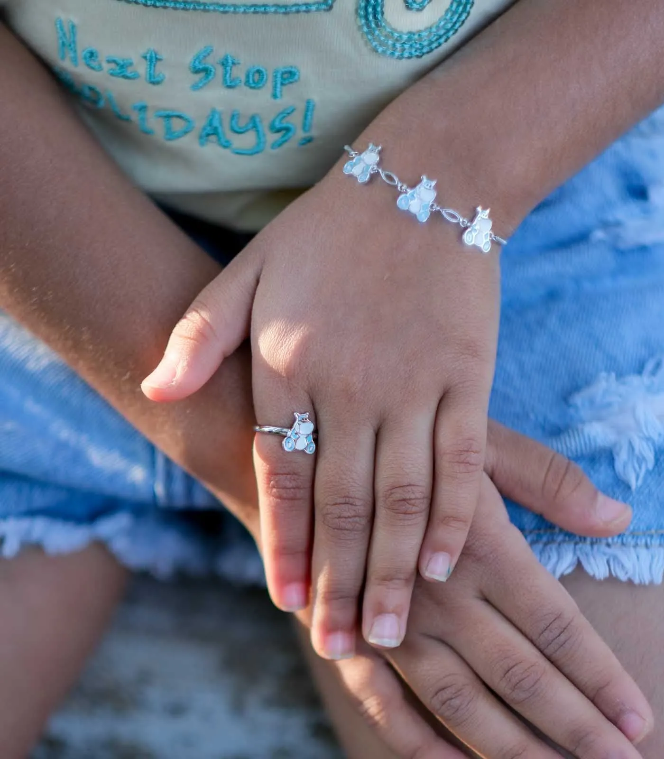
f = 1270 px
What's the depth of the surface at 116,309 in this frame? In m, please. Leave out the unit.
0.358
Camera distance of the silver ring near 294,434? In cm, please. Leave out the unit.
34.3
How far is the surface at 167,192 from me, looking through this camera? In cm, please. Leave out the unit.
40.2
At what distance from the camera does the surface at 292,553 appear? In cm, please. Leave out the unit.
35.4
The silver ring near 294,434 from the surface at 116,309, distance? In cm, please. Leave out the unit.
6.3
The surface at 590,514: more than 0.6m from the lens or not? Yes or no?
no
